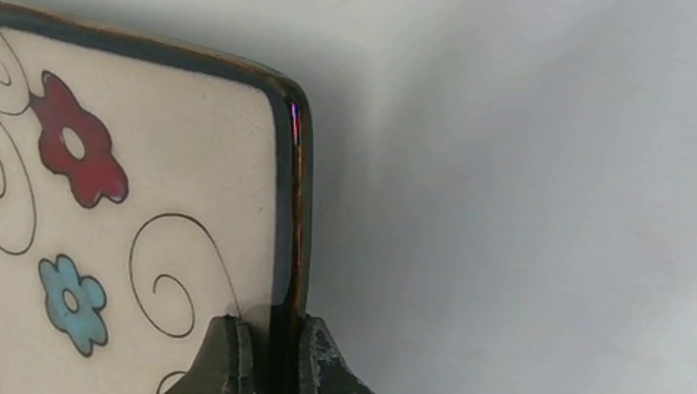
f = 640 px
depth from camera for pixel (364, 242)
(in mm)
150 mm
What's the depth of pixel (474, 180) in this frame? (in mm)
132 mm
Between pixel (152, 300) and pixel (584, 18), what's closest to the camera?
pixel (584, 18)
I need to know which is nearer the camera, pixel (632, 256) or pixel (92, 295).
pixel (632, 256)
